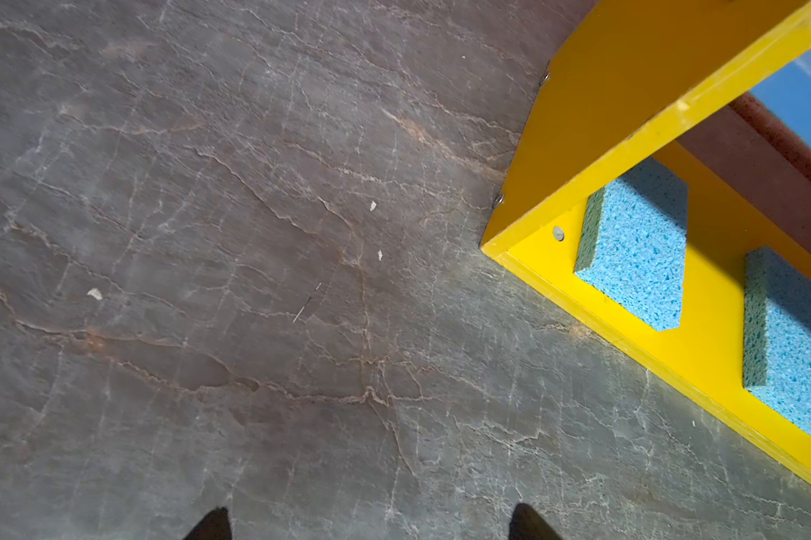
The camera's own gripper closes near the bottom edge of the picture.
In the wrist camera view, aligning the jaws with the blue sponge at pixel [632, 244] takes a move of 7.0 inches right and 0.5 inches up.
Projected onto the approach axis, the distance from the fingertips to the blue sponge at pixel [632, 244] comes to 7.0 inches.
